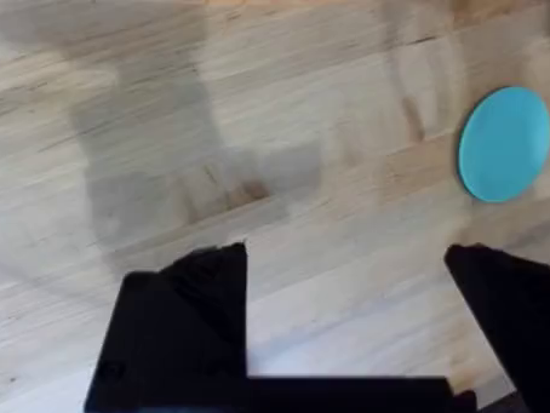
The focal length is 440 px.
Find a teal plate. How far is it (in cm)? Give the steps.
Location: (508, 131)
Opposite edges: (478, 198), (531, 90)
Size in pixels = √((531 - 478)² + (198 - 90)²) = 120 px
Actual size ≈ 11.7 cm
Distance = focal length × actual size / size in pixels = 440 × 11.7 / 120 = 42.9 cm
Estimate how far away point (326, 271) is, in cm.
43.0
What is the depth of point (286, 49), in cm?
36.1
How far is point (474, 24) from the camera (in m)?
0.408
